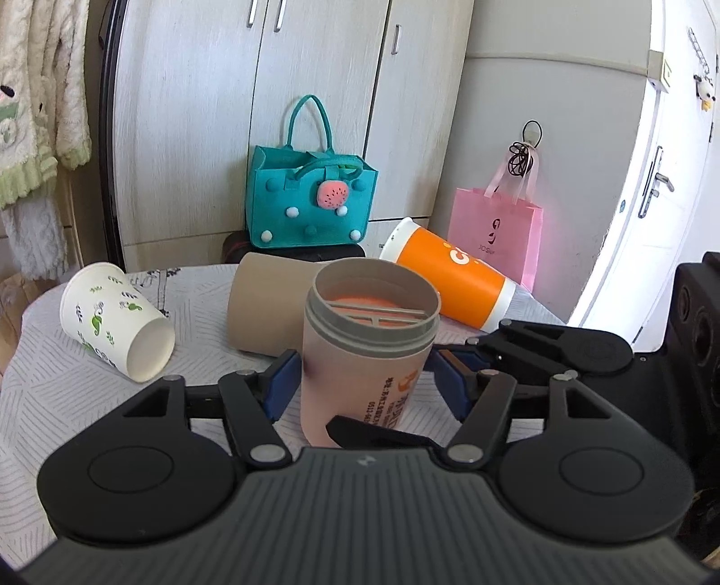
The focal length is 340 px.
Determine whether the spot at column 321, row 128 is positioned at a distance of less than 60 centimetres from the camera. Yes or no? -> no
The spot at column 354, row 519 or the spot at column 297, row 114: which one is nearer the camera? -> spot at column 354, row 519
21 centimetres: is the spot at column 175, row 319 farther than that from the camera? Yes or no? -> yes
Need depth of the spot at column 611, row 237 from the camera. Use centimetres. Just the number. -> 67.3
